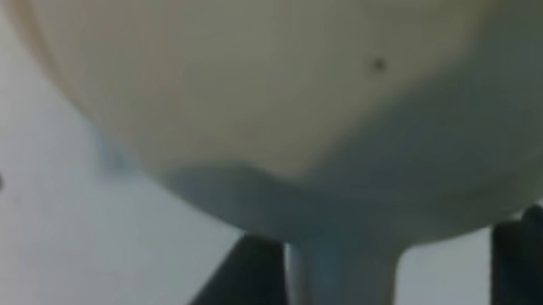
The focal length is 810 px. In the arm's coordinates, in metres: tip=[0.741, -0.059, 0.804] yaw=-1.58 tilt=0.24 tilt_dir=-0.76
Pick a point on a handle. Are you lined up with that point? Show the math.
Handle: pixel (340, 284)
Going straight down, the gripper lands at: (370, 260)
Offset right in the image ≈ -0.007 m
Offset up in the image ≈ 0.003 m
Image right, in the arm's axes = (cos(yaw), sin(yaw)) = (cos(-1.58), sin(-1.58)) = (-0.009, -1.000)
Image up, in the arm's axes = (-sin(yaw), cos(yaw)) = (1.000, -0.009)
Move = offset right × image right + offset up × image up = -0.007 × (-0.009, -1.000) + 0.003 × (1.000, -0.009) = (0.003, 0.007) m
Target = tip + move = (0.741, -0.059) + (0.003, 0.007) = (0.744, -0.052) m
Distance to move = √(0.003² + 0.007²) = 0.008 m
Lined up (within 0.02 m)? 0.008 < 0.02, so yes
